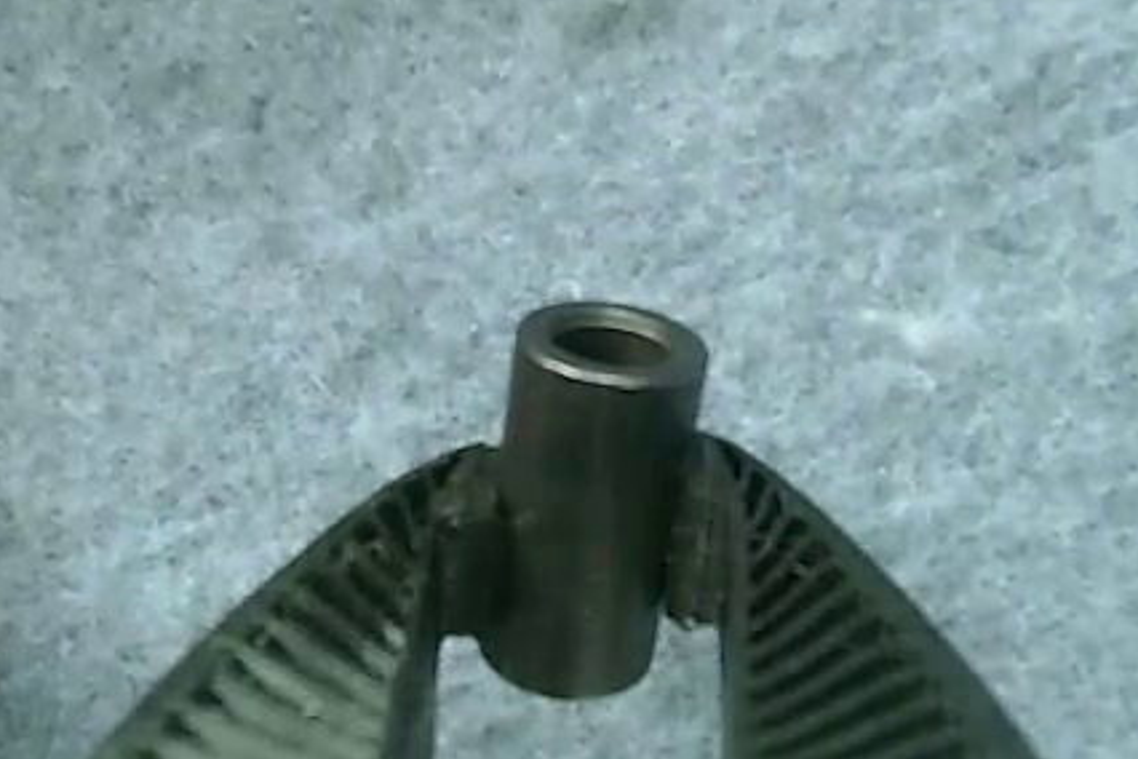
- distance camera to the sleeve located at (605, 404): 102mm
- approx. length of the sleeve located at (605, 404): 37mm
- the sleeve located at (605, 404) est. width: 17mm
